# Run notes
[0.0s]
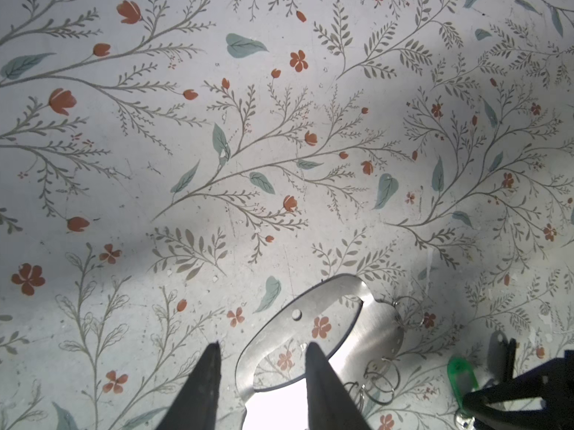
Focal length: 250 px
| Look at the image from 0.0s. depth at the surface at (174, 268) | 16 centimetres |
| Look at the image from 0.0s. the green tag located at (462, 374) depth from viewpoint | 24 centimetres |
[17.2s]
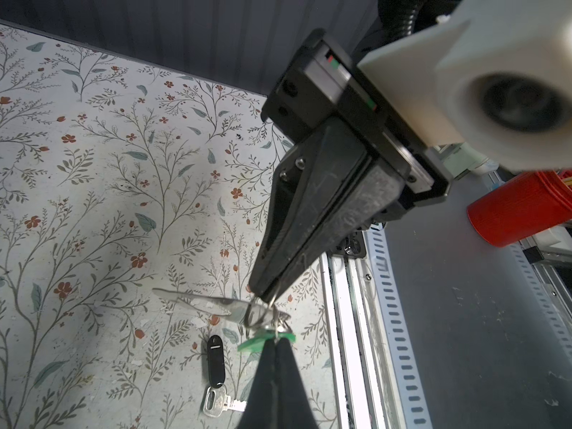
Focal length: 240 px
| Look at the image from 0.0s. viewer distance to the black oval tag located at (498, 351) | 26 centimetres |
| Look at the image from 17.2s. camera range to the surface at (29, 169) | 30 centimetres |
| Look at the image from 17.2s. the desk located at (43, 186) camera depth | 29 centimetres |
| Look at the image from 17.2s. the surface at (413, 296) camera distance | 40 centimetres |
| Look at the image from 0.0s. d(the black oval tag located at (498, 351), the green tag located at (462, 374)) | 5 centimetres |
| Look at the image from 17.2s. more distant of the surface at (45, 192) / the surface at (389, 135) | the surface at (45, 192) |
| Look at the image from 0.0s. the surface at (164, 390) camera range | 16 centimetres |
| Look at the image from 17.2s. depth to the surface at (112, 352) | 24 centimetres |
